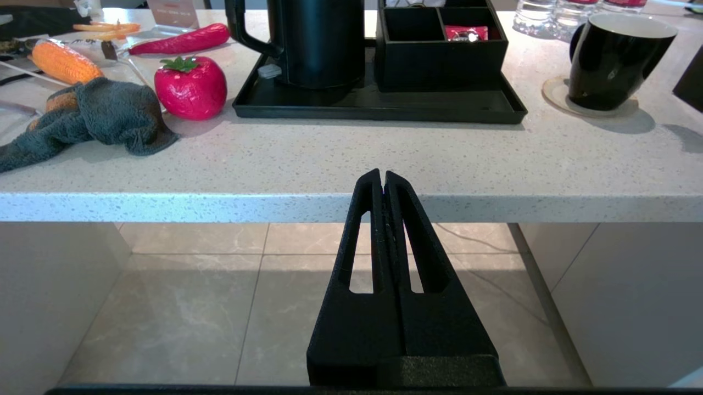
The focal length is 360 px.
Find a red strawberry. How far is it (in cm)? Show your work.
Pixel: (191, 87)
Opposite edges: (189, 57), (191, 120)
Apparent size = sqrt((191 - 189)^2 + (120 - 57)^2) = 63 px
Real size ≈ 7.2 cm
Distance from the camera = focal length * real size / apparent size = 360 * 7.2 / 63 = 41.1 cm
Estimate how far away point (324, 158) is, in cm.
38.7
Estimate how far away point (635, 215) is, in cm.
36.3
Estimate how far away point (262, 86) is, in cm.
51.5
